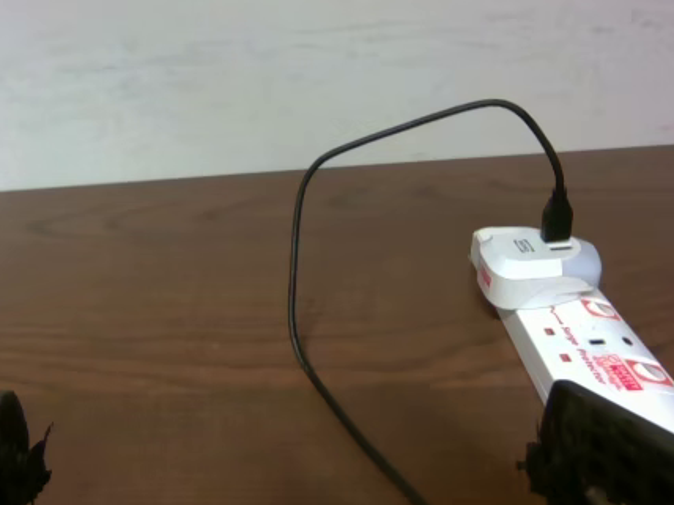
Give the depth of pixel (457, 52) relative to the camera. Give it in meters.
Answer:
Roughly 0.562 meters.
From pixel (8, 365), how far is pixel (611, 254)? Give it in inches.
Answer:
About 18.3 inches, straight-line.
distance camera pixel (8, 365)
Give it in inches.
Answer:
It's 13.4 inches away.
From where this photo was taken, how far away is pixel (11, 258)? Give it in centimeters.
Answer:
Estimated at 46.9 centimeters.
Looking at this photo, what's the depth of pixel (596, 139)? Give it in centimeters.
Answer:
It's about 62.3 centimeters away.
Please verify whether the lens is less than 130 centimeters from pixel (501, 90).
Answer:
yes
